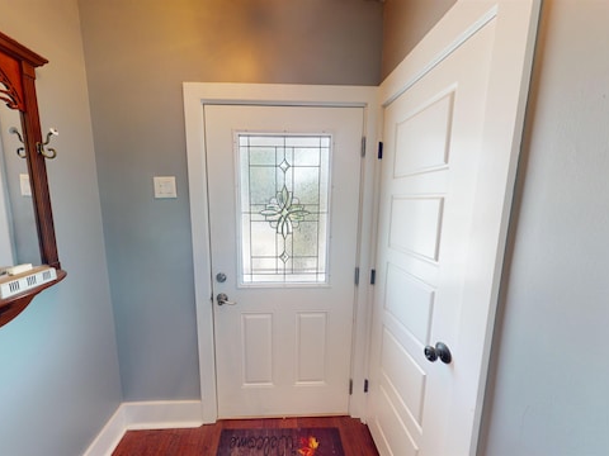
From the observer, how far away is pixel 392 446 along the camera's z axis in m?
1.33

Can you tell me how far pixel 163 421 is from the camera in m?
1.52

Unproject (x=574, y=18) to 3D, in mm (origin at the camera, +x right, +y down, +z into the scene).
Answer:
(525, -415, 565)

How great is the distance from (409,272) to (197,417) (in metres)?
1.54

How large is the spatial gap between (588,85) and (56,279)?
1.63 metres

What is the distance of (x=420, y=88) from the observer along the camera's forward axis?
1071mm

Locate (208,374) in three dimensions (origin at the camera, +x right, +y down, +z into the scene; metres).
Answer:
(-0.60, 0.89, 1.52)

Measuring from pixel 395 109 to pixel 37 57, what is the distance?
1.50 metres

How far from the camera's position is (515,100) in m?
0.65

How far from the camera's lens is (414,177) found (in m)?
1.12

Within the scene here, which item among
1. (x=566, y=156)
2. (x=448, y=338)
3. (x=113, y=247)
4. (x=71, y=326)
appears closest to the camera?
(x=566, y=156)

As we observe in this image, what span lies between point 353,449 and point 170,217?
1.66 m

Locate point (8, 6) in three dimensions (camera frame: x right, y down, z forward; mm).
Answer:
(-1094, -813, 844)

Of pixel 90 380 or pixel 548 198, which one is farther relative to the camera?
pixel 90 380

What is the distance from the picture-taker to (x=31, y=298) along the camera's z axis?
2.75ft

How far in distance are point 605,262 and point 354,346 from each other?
130 centimetres

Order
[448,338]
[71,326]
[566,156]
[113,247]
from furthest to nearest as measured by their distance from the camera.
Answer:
[113,247], [71,326], [448,338], [566,156]

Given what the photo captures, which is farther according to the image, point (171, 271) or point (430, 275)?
point (171, 271)

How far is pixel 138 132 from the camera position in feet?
4.18

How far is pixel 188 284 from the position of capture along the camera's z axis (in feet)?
4.70

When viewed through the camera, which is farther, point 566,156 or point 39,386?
point 39,386

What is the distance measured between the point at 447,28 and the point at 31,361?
193 centimetres

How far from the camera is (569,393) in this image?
0.57 meters
